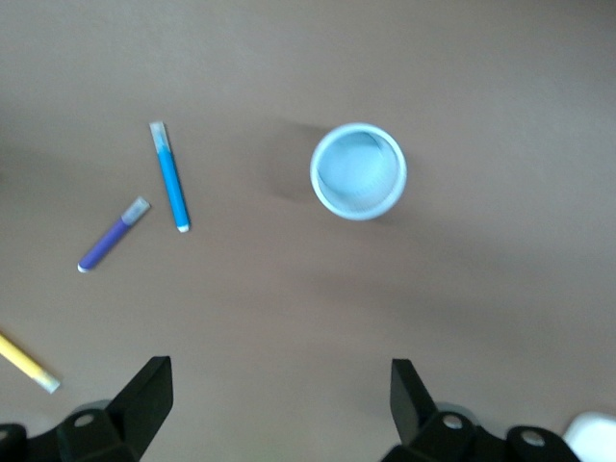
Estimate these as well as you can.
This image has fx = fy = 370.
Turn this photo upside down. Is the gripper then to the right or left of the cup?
right

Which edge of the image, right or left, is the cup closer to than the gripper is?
right

